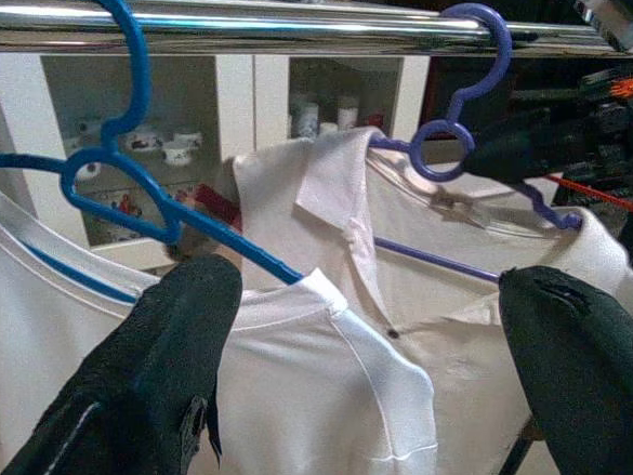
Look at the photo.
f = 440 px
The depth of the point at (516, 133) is 26.0 centimeters.
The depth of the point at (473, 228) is 33.2 centimeters.
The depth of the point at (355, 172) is 32.9 centimeters.
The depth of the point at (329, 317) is 21.9 centimeters.
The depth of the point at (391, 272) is 36.6 centimeters.
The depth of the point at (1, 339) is 32.4 centimeters.
